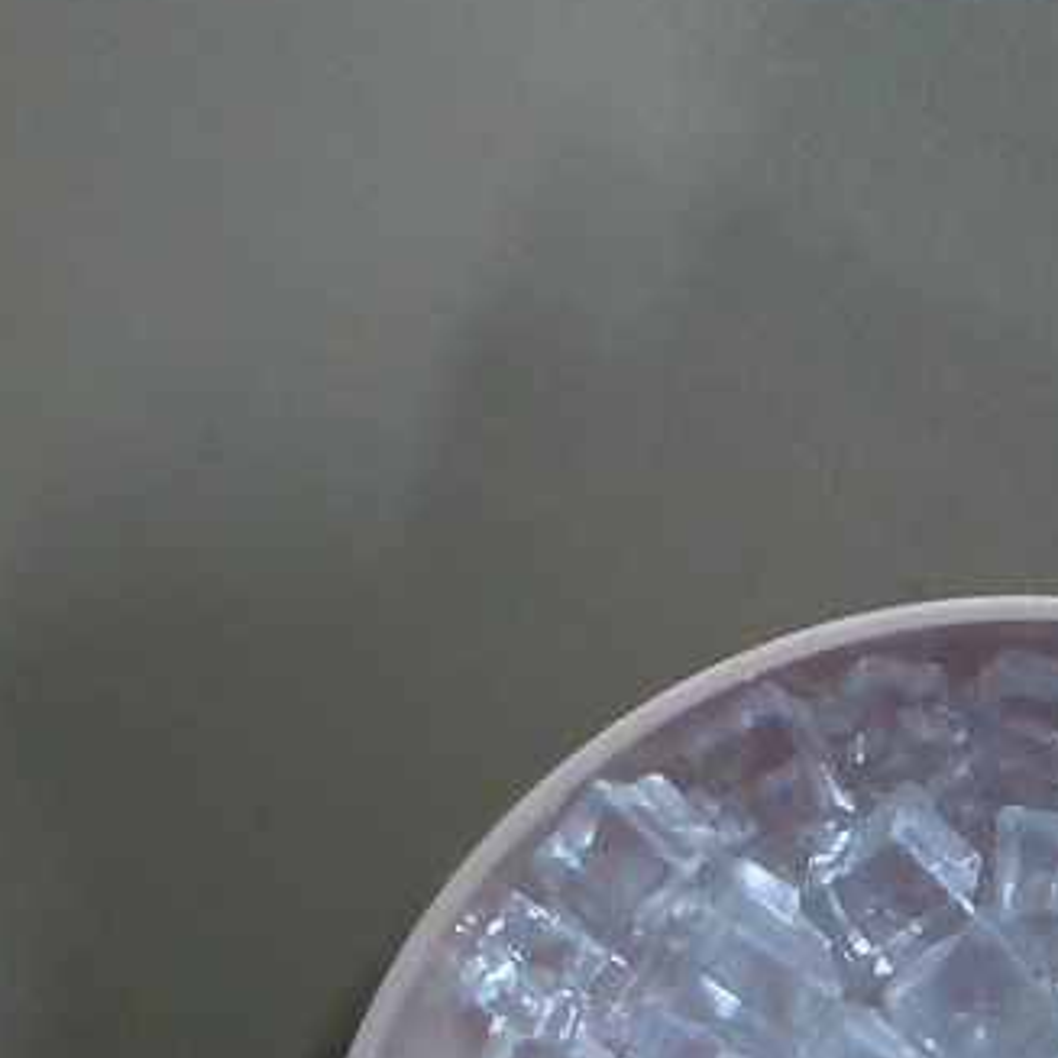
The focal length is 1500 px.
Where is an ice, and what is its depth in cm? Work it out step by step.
Pixel: (894, 884)
Endpoints: (831, 938), (957, 832)
Size in pixels = sqrt((957 - 831)**2 + (938 - 832)**2) = 165 px
True size ~ 2.8 cm
Distance = focal length * true size / size in pixels = 1500 * 2.8 / 165 = 25.5 cm
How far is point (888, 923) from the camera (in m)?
0.26
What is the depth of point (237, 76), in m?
0.30
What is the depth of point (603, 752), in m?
0.21
